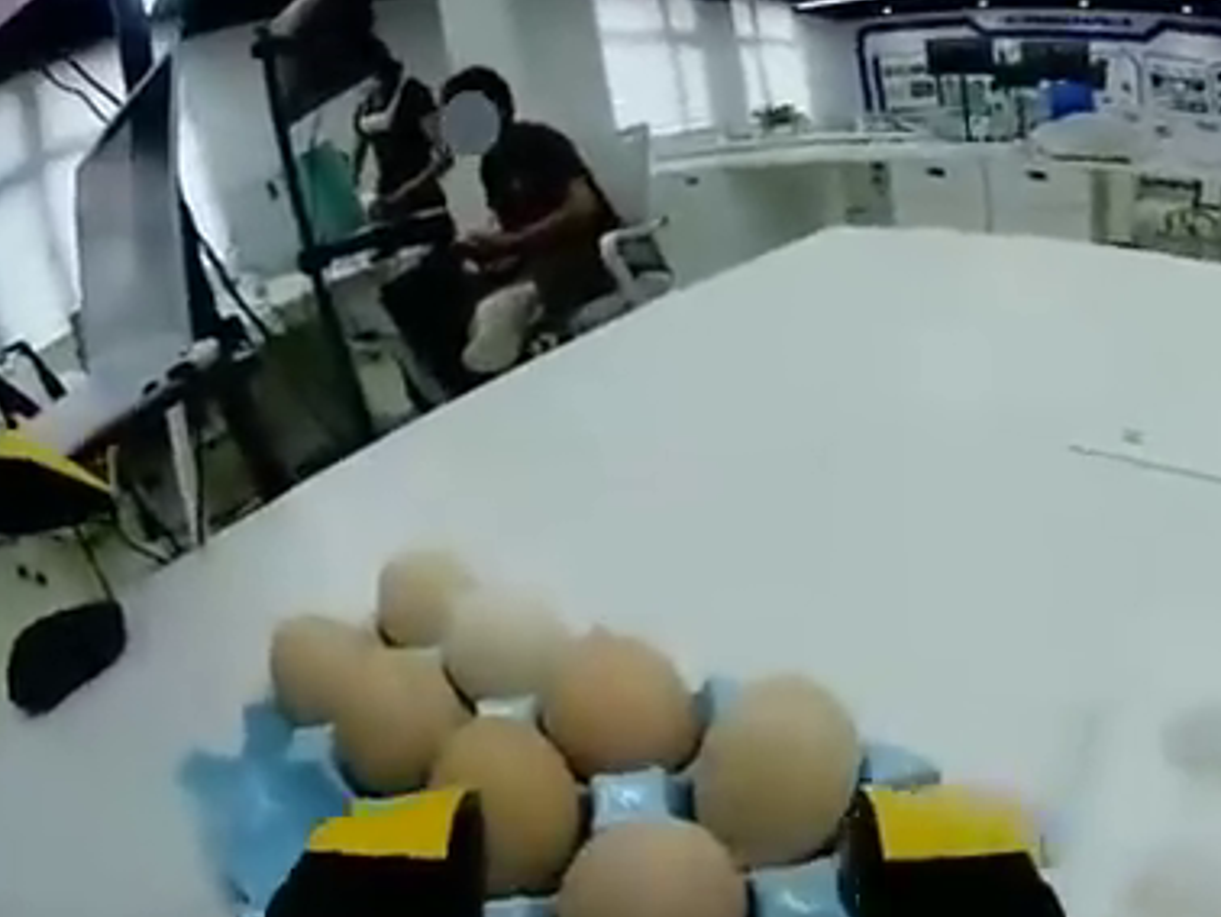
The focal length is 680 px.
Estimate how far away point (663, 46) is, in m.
5.257
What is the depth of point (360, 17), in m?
1.134
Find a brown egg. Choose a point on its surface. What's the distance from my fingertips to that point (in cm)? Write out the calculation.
Where the fingertips would meet: pixel (721, 758), depth ≈ 12.8 cm
Brown egg: pixel (612, 711), depth ≈ 16.9 cm
Forward = object depth - fingertip depth = 16.9 - 12.8 = 4.1 cm
Right of the fingertips ≈ -2.5 cm
Down from the fingertips ≈ 0.5 cm
Distance = sqrt(forward^2 + right^2 + down^2) = sqrt(4.1^2 + (-2.5)^2 + 0.5^2) = 4.8 cm
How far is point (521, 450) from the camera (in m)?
0.444
